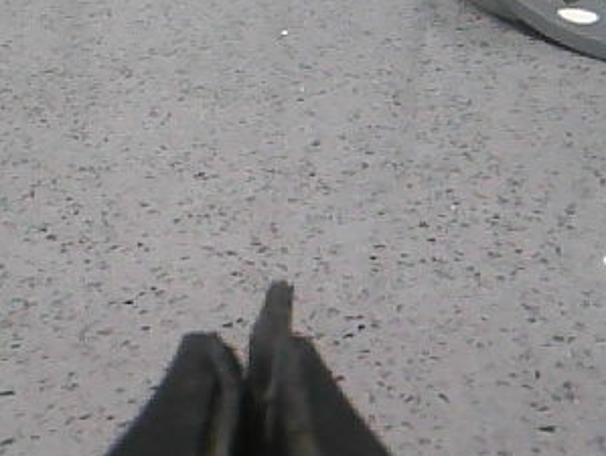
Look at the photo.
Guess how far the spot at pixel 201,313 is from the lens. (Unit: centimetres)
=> about 23.9 centimetres
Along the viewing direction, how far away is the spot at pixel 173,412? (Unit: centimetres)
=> about 9.9 centimetres
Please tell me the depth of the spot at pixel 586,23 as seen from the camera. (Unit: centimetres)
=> about 38.8 centimetres
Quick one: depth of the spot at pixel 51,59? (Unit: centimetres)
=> about 36.8 centimetres
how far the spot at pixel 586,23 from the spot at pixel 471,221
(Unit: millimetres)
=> about 150 millimetres
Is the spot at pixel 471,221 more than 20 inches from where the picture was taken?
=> no
